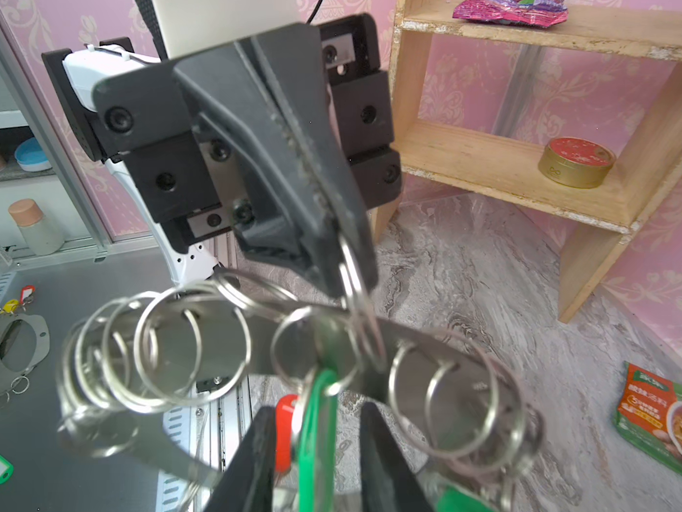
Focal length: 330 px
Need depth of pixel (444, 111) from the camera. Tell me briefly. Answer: Roughly 81.1 centimeters from the viewpoint.
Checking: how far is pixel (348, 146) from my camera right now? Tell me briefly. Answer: The depth is 13.0 centimeters.
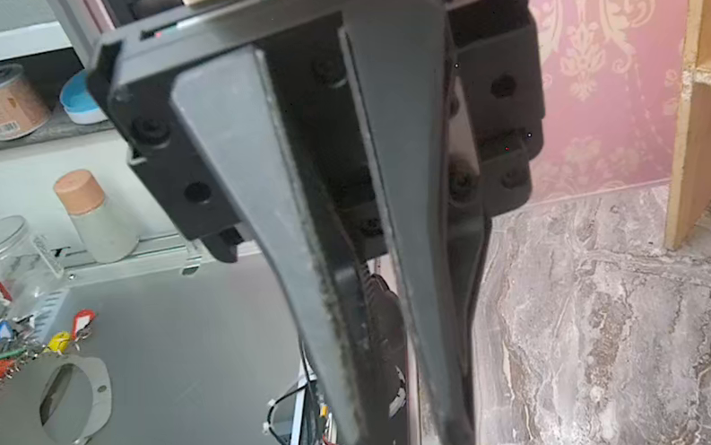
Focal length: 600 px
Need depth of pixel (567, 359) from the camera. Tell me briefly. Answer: Roughly 58.1 centimeters from the viewpoint.
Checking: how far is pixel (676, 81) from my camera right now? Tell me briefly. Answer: The depth is 72.1 centimeters.
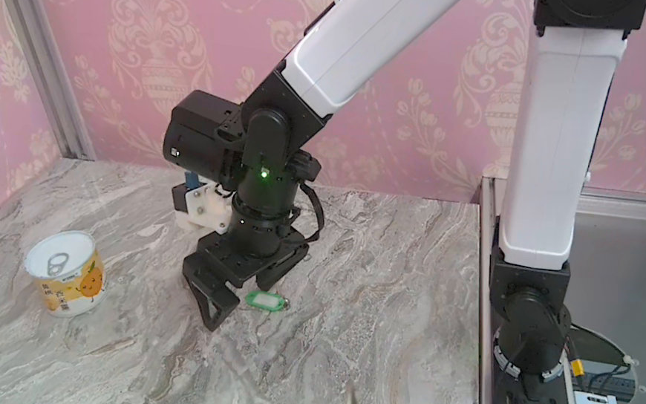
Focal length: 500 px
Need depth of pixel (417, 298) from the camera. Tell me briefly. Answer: Roughly 59.6 centimeters from the viewpoint.
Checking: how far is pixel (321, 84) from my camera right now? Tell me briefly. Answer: The depth is 38.2 centimeters.
